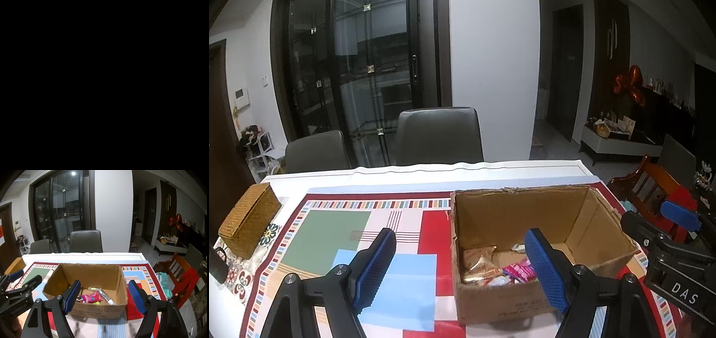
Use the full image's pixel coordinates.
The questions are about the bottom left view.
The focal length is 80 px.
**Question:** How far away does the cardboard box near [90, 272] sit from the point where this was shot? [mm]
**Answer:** Looks like 289 millimeters.

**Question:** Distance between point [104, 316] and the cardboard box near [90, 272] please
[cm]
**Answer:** That's roughly 16.6 centimeters.

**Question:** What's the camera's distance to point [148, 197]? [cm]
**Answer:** Looks like 202.0 centimeters.

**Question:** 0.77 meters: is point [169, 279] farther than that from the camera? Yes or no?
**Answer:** Yes

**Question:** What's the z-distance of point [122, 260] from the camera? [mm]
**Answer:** I'd say 550 millimeters.

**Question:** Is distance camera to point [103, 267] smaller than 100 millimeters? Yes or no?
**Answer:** No

